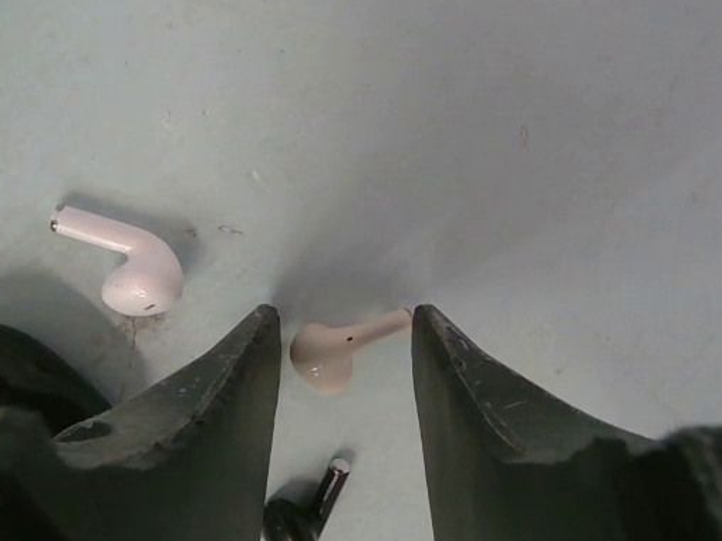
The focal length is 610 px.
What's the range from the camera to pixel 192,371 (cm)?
10.1
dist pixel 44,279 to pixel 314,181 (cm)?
6.5
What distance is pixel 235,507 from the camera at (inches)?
3.7
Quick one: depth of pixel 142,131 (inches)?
5.1
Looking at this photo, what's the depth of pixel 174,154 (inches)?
5.2
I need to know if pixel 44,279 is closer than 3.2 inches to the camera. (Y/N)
N
